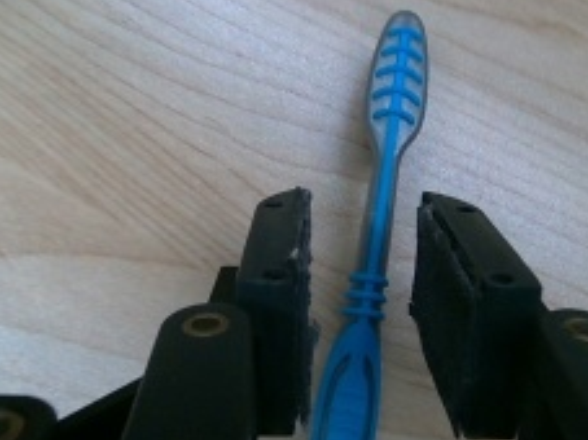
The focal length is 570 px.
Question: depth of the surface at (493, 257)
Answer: 7.8 centimeters.

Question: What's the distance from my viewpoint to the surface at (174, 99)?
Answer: 13.0 centimeters.

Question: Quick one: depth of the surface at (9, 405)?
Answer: 6.2 centimeters.

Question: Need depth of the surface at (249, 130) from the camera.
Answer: 13.1 centimeters.

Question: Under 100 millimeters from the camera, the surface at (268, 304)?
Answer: Yep.

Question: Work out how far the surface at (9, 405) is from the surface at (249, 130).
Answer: 8.3 centimeters.

